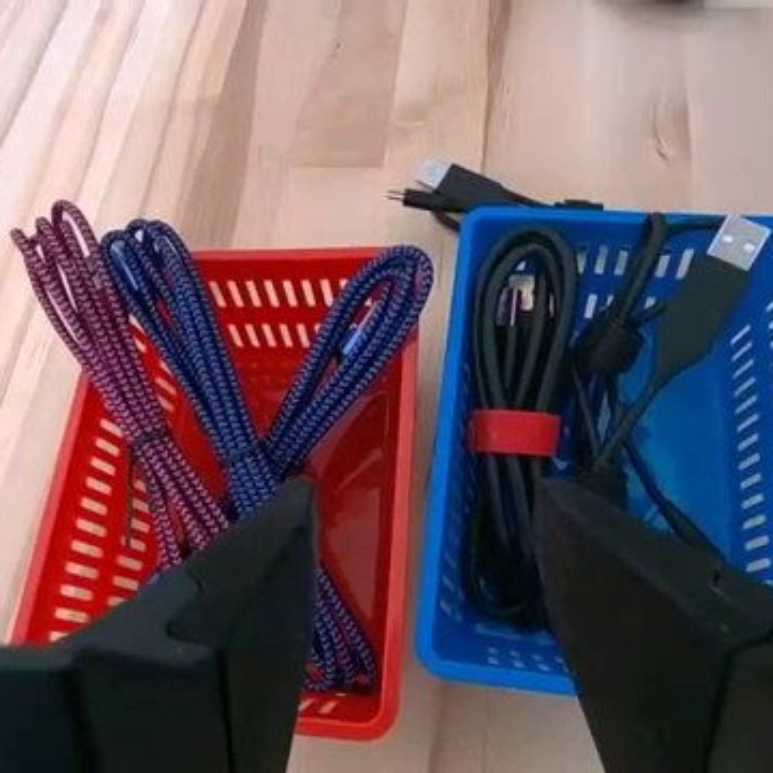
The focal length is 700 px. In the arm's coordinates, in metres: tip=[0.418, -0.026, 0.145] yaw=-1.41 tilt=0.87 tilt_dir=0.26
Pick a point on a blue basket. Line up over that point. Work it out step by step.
Blue basket: pixel (741, 428)
Where the gripper would land: (450, 632)
Error right in the image ~ 0.106 m
Error up in the image ~ 0.071 m
Image right, in the arm's axes = (cos(yaw), sin(yaw)) = (cos(-1.41), sin(-1.41)) = (0.160, -0.987)
Image up, in the arm's axes = (-sin(yaw), cos(yaw)) = (0.987, 0.160)
Move = error right * image right + error up * image up = 0.106 * (0.160, -0.987) + 0.071 * (0.987, 0.160) = (0.087, -0.093) m
New position = tip + move = (0.418, -0.026) + (0.087, -0.093) = (0.505, -0.119) m
Length of the move = sqrt(0.087**2 + (-0.093)**2) = 0.127 m
Already lined up (within 0.02 m)? 0.127 >= 0.02, so no
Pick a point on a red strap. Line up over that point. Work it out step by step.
Red strap: pixel (518, 432)
Where the gripper would land: (450, 632)
Error right in the image ~ 0.025 m
Error up in the image ~ 0.058 m
Image right, in the arm's axes = (cos(yaw), sin(yaw)) = (cos(-1.41), sin(-1.41)) = (0.160, -0.987)
Image up, in the arm's axes = (-sin(yaw), cos(yaw)) = (0.987, 0.160)
Move = error right * image right + error up * image up = 0.025 * (0.160, -0.987) + 0.058 * (0.987, 0.160) = (0.061, -0.015) m
New position = tip + move = (0.418, -0.026) + (0.061, -0.015) = (0.479, -0.041) m
Length of the move = sqrt(0.061**2 + (-0.015)**2) = 0.063 m
Already lined up (within 0.02 m)? 0.063 >= 0.02, so no
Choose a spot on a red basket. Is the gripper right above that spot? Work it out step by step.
Red basket: pixel (273, 288)
Where the gripper would land: (450, 632)
Error right in the image ~ -0.057 m
Error up in the image ~ 0.122 m
Image right, in the arm's axes = (cos(yaw), sin(yaw)) = (cos(-1.41), sin(-1.41)) = (0.160, -0.987)
Image up, in the arm's axes = (-sin(yaw), cos(yaw)) = (0.987, 0.160)
Move = error right * image right + error up * image up = -0.057 * (0.160, -0.987) + 0.122 * (0.987, 0.160) = (0.111, 0.076) m
New position = tip + move = (0.418, -0.026) + (0.111, 0.076) = (0.529, 0.050) m
Length of the move = sqrt(0.111**2 + 0.076**2) = 0.135 m
Lined up (within 0.02 m)? 0.135 >= 0.02, so no
